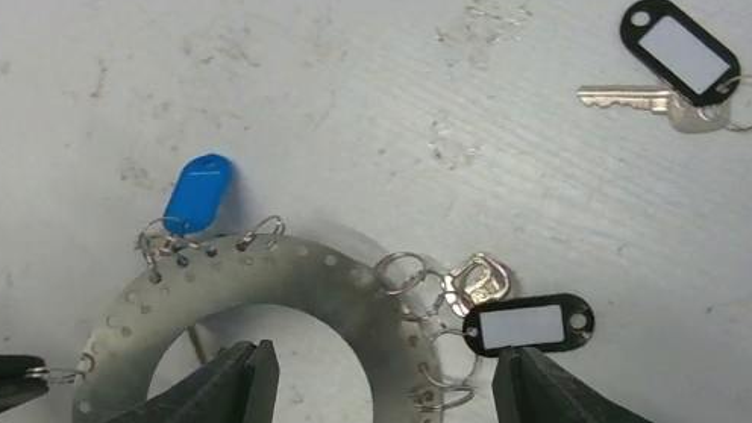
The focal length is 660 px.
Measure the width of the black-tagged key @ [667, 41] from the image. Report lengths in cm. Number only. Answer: 2.3
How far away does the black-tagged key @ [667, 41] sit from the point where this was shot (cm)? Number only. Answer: 23.6
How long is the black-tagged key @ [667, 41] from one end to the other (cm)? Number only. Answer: 4.8
